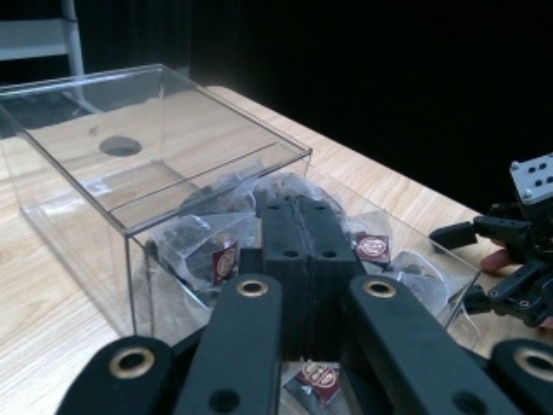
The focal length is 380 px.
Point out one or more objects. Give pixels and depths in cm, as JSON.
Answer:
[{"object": "packets", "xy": [194, 242], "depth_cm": 18.8}]

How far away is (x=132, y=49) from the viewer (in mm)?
2066

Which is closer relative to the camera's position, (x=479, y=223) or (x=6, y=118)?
(x=6, y=118)

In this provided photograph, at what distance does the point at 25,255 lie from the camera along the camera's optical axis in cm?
28.8

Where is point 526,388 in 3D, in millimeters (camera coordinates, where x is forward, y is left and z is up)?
(53, -34, -25)

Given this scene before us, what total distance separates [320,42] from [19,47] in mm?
1266

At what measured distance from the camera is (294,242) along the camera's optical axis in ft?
0.297

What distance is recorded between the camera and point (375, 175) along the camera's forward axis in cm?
50.0

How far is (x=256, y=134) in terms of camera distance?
0.312 meters

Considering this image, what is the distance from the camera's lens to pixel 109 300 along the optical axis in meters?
0.237

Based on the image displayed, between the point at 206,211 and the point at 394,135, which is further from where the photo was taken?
the point at 394,135

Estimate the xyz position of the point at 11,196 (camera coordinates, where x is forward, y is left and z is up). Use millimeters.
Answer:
(335, 248, 10)

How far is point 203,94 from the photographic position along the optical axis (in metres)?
0.336

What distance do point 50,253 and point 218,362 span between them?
0.299 m

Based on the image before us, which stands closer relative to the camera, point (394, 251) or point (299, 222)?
point (299, 222)

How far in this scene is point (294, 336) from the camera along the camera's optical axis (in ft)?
0.275

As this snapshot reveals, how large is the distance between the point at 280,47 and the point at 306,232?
118.8 centimetres

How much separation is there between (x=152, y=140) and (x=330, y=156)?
0.788 ft
